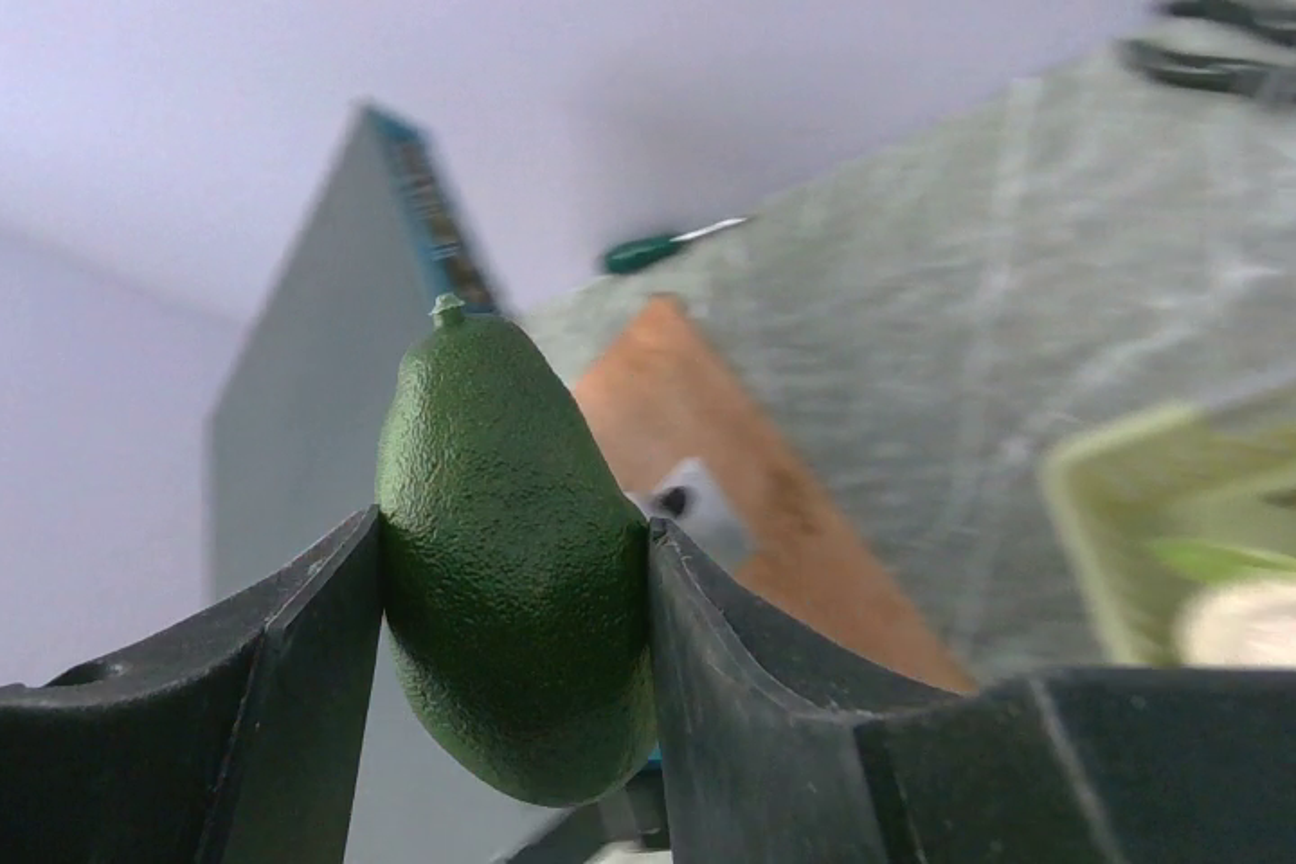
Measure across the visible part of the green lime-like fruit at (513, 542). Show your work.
Real size ≈ 8.8 cm
Opposite edges: (502, 318), (527, 802)
Size in the image = √((527 - 502)² + (802 - 318)²) = 485 px
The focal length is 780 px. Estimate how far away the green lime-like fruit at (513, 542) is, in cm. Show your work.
Depth = focal length · real size / size in the image = 780 · 8.8 / 485 = 14.2 cm
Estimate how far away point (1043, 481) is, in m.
0.445
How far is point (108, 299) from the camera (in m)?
0.896
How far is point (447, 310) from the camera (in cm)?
15.5
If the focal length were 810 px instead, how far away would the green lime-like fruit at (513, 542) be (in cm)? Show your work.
Depth = focal length · real size / size in the image = 810 · 8.8 / 485 = 14.7 cm
